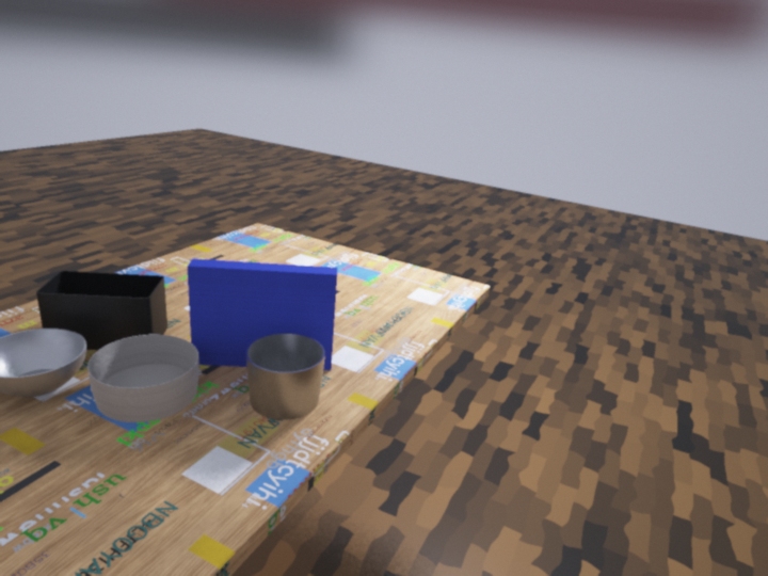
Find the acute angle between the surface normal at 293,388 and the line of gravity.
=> 87 degrees
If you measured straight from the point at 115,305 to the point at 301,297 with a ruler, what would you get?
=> 29 cm
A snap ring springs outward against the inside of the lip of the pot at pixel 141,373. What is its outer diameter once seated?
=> 14 cm
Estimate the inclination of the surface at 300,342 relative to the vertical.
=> 2 degrees
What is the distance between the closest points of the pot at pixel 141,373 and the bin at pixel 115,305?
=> 5 cm
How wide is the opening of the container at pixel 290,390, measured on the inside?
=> 11 cm
